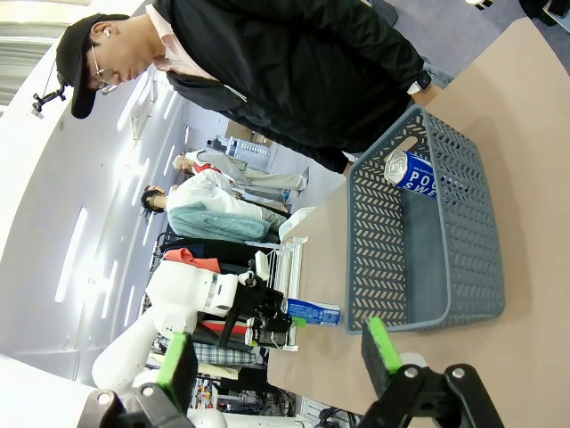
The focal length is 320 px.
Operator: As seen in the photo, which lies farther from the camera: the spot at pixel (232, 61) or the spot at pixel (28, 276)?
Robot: the spot at pixel (28, 276)
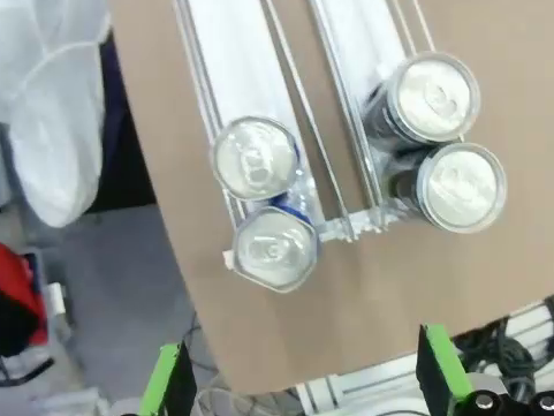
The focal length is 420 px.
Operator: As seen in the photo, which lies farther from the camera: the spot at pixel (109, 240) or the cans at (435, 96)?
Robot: the spot at pixel (109, 240)
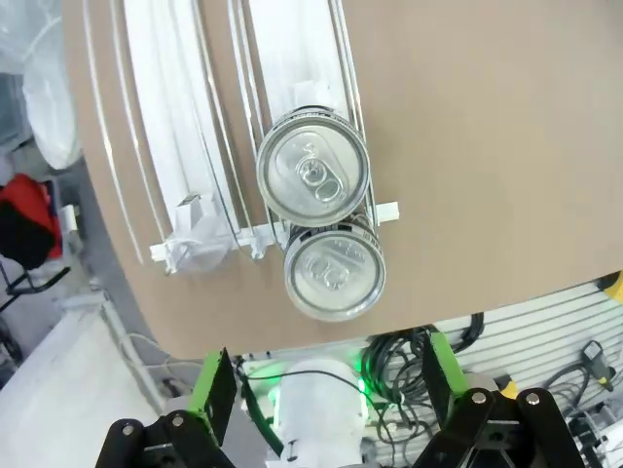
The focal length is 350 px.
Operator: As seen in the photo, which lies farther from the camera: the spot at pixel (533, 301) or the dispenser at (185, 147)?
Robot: the spot at pixel (533, 301)
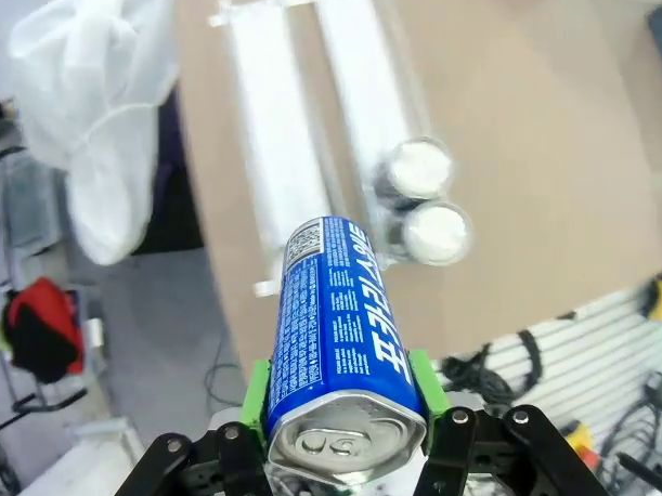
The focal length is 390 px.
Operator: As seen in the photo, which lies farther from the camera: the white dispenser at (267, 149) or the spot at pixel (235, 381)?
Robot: the spot at pixel (235, 381)
